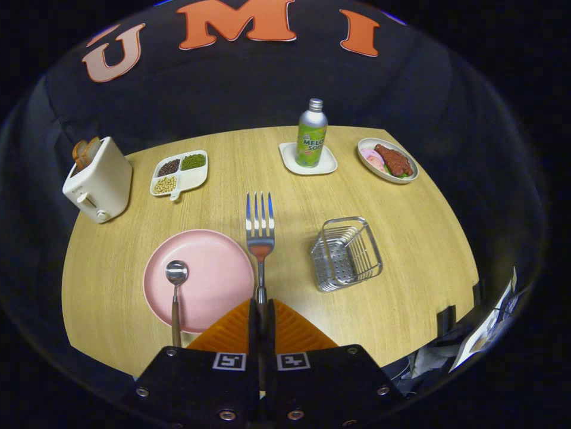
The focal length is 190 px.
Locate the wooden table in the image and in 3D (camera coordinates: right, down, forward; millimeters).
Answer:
(413, 285), at (253, 150, 293)

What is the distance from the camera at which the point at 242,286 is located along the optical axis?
28.7cm

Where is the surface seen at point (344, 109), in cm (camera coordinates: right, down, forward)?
(23.3, -45.1, 61.1)

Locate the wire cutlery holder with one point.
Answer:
[347, 252]

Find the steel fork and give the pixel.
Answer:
(260, 229)

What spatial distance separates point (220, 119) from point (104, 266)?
0.643 m

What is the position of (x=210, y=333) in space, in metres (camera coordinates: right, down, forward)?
(-0.039, 0.074, 0.082)

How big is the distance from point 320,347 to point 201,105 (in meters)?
0.745

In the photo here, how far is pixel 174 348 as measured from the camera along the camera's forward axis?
5.5 cm

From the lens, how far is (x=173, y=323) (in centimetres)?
21.0

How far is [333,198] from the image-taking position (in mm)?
410

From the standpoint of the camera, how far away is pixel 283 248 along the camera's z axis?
34.1 cm

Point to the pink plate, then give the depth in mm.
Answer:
(216, 269), 304 mm

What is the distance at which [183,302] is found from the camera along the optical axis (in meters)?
0.263

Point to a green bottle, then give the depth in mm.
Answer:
(311, 136), 374 mm

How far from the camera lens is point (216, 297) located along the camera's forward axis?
0.276m

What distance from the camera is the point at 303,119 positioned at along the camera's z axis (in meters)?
0.354

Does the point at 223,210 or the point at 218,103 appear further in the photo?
the point at 218,103

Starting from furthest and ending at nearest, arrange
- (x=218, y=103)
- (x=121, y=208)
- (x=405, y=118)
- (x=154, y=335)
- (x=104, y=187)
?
(x=405, y=118) > (x=218, y=103) > (x=121, y=208) > (x=104, y=187) > (x=154, y=335)

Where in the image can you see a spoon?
[176, 279]

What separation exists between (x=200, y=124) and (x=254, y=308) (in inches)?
28.50

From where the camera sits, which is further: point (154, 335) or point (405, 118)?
point (405, 118)

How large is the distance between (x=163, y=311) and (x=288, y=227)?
290 millimetres
